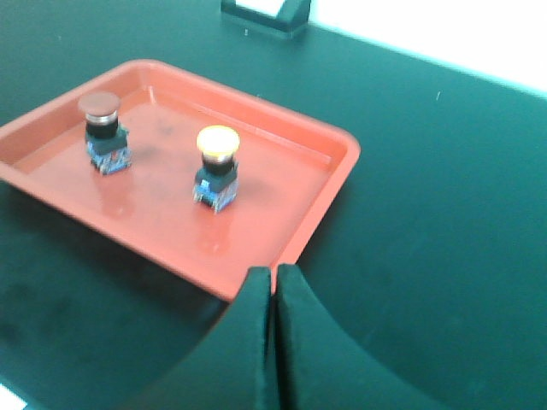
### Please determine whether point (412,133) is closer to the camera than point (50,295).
no

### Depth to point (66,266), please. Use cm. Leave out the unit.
36.2

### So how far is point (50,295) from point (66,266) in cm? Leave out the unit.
2.9

